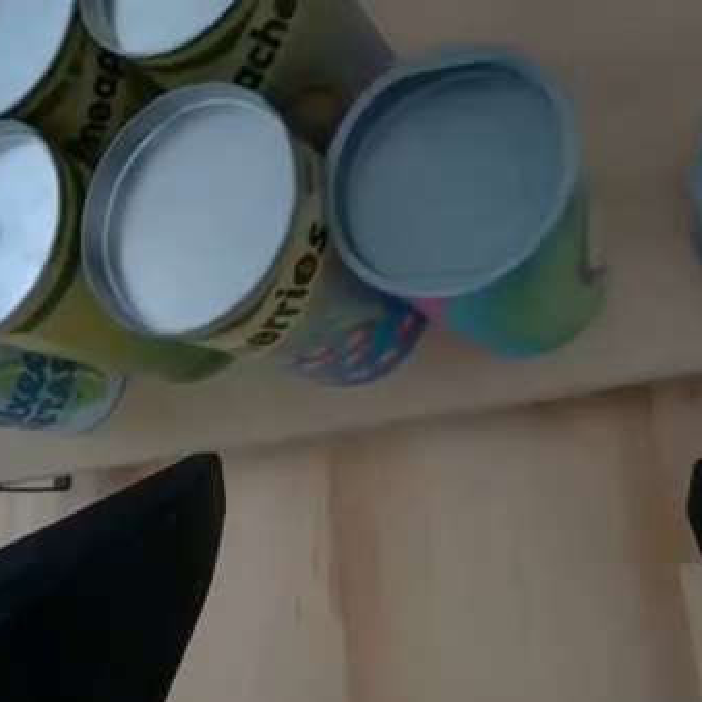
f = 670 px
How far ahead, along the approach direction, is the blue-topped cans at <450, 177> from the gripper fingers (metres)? 0.086m.
